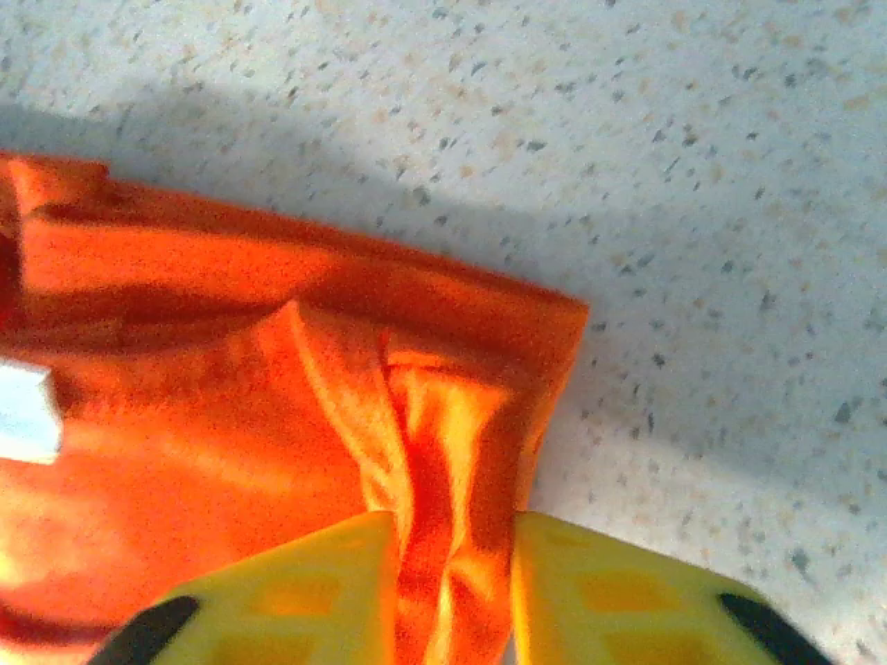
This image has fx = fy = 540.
Q: How long is a straight line from the fingertips to the small white label at 29,409?
(A) 3.8 cm (B) 8.0 cm
A: (B) 8.0 cm
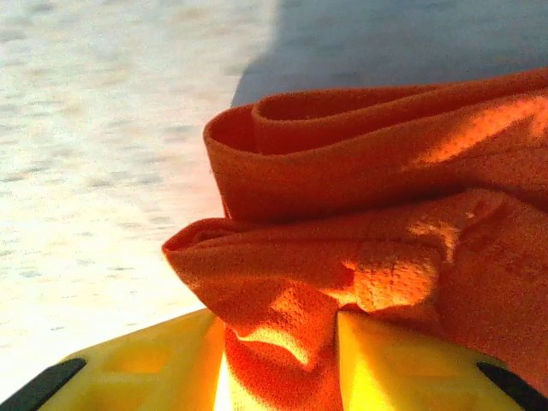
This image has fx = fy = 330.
Q: How long is a straight line from the fingertips to the inside-out t-shirt at 385,214?
(A) 4.8 cm (B) 1.2 cm (C) 2.4 cm (D) 0.6 cm
A: (A) 4.8 cm
